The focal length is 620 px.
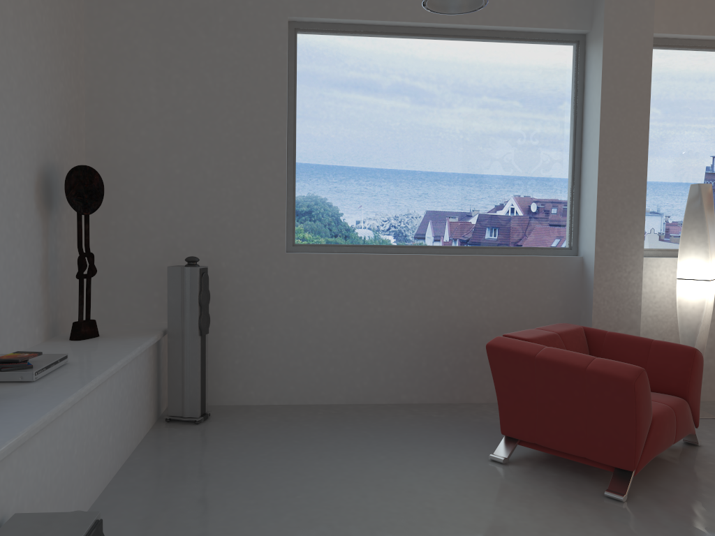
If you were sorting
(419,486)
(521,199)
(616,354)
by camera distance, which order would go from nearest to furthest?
(419,486), (616,354), (521,199)

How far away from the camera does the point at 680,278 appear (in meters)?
4.74

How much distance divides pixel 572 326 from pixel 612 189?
1215mm

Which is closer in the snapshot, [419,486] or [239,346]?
[419,486]

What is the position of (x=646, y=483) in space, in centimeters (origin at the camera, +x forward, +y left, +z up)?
(346, -162, -120)

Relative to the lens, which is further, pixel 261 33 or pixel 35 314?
pixel 261 33

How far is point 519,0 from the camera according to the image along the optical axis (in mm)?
4854

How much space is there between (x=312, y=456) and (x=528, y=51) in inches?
140

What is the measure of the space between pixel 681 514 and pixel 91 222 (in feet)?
14.0

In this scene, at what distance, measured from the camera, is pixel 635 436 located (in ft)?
10.7

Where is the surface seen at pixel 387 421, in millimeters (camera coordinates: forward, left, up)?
(4499, -221, -1119)

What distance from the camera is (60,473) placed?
2.68 meters

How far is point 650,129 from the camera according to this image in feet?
16.9

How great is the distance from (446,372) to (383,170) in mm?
1701

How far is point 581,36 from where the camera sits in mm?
5015

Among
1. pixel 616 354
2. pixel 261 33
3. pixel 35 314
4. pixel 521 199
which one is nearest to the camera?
pixel 35 314

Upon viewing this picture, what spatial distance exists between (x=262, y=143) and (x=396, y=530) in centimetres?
302

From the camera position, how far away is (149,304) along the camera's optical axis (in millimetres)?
4753

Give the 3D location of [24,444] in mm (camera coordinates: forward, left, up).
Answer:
(2329, 1252, -666)

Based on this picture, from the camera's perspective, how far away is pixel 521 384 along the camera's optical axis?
146 inches

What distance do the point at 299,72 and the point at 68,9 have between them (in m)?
1.67

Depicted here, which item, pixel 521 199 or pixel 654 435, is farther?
pixel 521 199

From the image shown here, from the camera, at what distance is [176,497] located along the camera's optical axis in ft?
10.5
